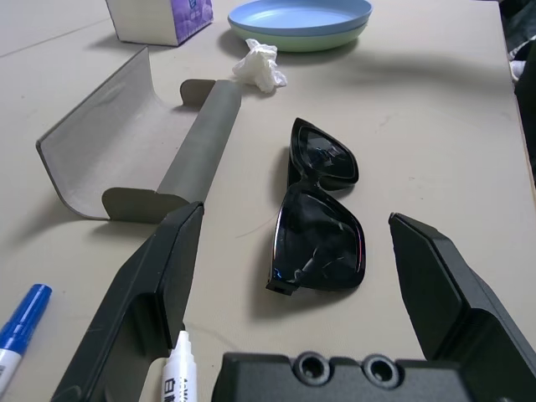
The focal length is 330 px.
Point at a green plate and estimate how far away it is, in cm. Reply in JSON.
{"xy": [287, 43], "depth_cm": 40.4}
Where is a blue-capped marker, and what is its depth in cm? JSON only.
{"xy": [15, 335], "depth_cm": 14.4}
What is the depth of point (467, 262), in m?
0.175
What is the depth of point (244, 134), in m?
0.279
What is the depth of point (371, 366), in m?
0.055
